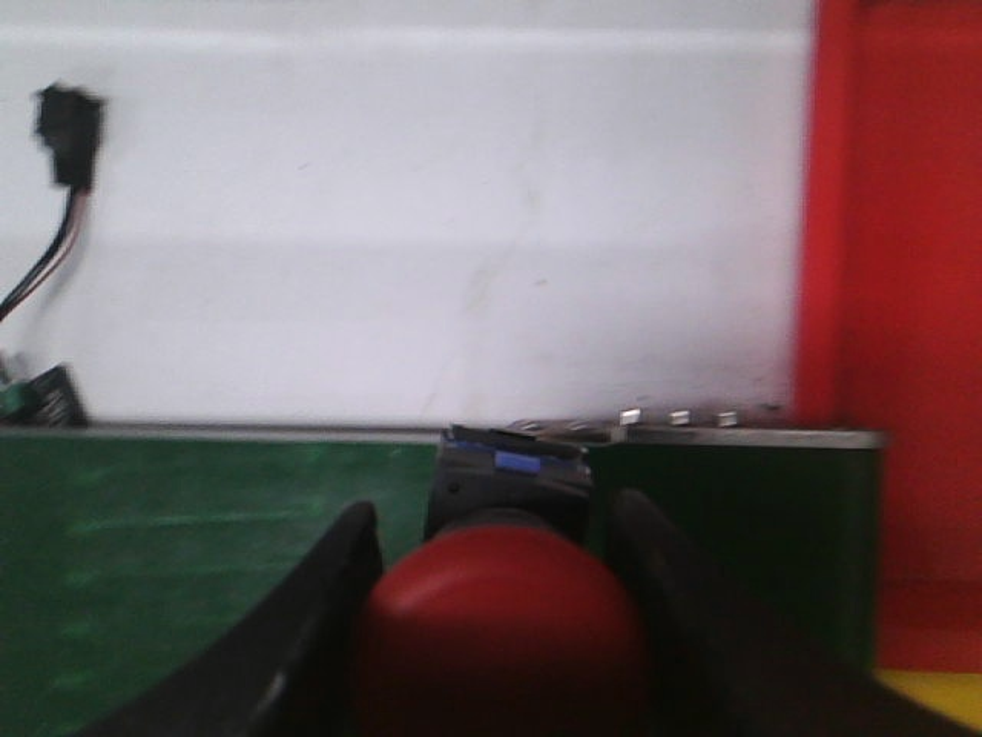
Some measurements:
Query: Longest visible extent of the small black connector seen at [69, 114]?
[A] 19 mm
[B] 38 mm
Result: B
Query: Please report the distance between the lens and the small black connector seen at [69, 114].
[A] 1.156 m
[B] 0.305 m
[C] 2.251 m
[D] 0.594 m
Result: B
